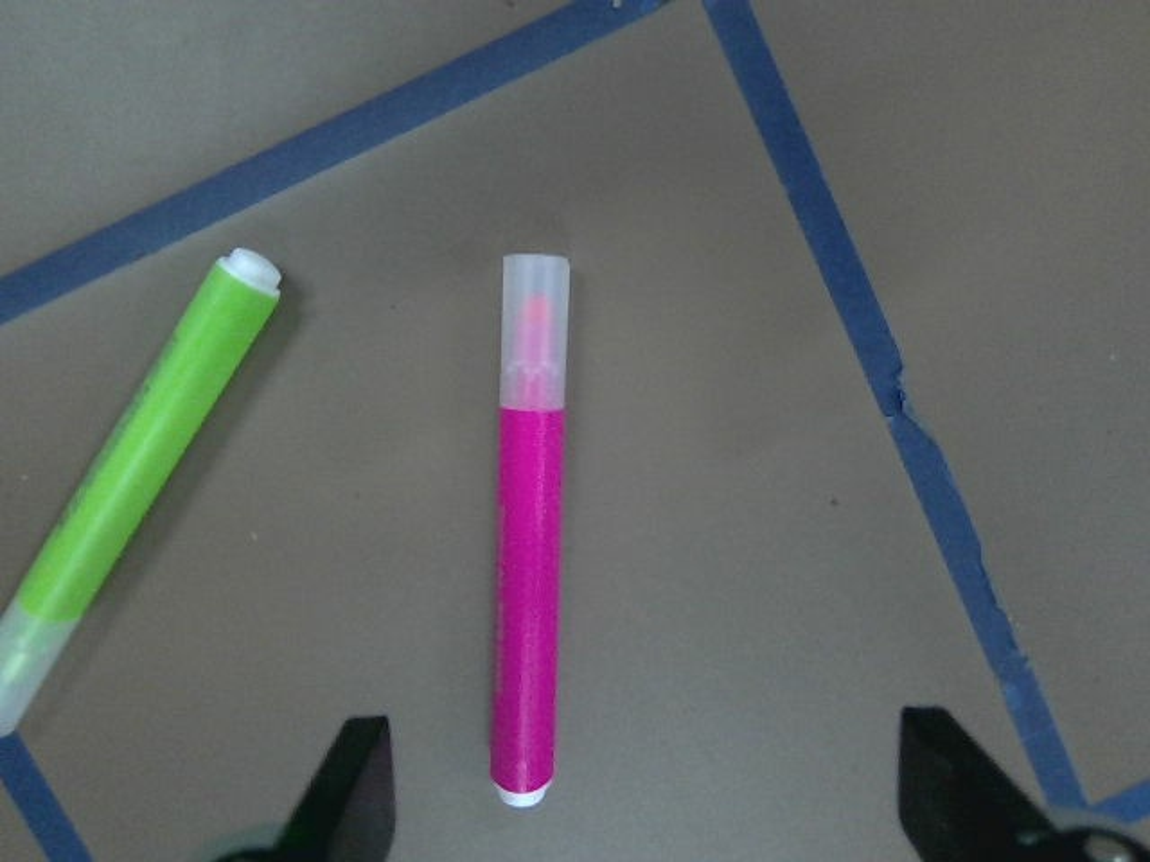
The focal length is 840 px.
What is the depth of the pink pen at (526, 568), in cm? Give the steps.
Physical size ≈ 13.3 cm
Edges: (520, 807), (536, 256)
Size in pixels = √((536 - 520)² + (807 - 256)²) = 551 px
Depth = focal length × physical size / size in pixels = 840 × 13.3 / 551 = 20.3 cm
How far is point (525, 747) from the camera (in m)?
0.20
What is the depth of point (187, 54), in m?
0.19
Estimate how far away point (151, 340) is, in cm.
19.9
